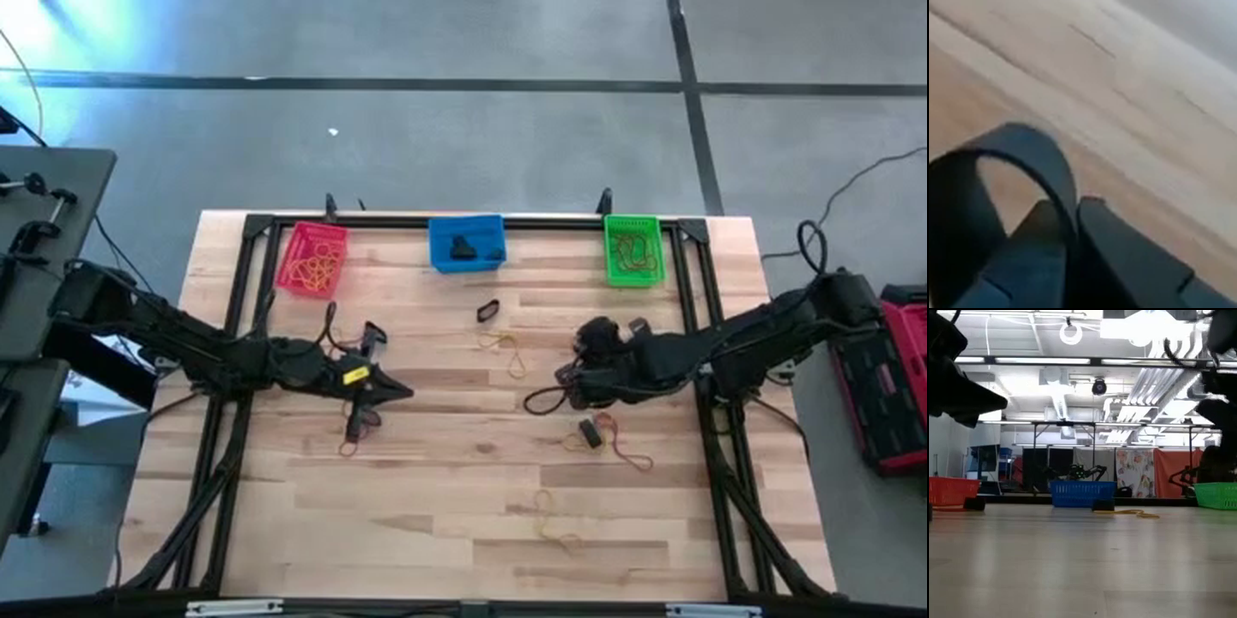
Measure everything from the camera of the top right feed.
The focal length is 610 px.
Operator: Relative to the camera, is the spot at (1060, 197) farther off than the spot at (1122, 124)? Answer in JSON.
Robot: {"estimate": false}
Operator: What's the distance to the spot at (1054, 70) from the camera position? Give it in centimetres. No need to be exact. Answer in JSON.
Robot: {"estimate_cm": 21}
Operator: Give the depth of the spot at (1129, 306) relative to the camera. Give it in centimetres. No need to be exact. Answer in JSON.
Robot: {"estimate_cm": 7}
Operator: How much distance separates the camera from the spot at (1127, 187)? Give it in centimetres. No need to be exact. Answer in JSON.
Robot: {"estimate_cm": 21}
